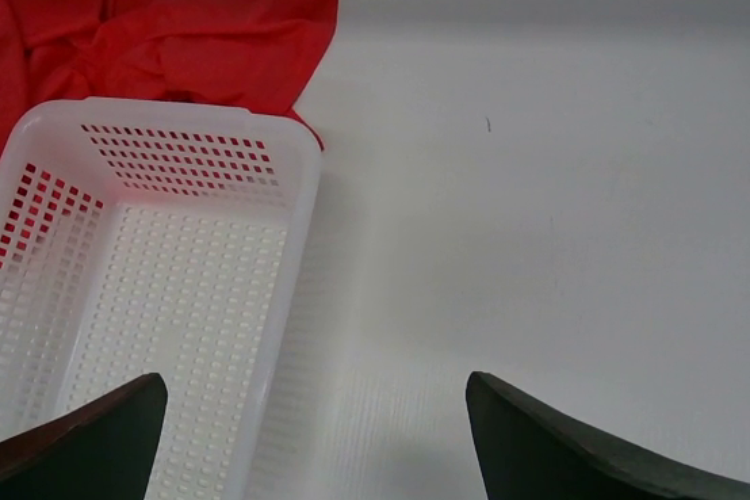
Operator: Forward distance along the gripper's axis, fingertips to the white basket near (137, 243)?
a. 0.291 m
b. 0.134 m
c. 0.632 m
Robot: a
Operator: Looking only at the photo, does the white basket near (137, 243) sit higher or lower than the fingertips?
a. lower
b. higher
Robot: b
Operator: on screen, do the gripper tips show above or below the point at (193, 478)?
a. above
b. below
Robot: a
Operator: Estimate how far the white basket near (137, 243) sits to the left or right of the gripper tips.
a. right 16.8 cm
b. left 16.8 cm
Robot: b
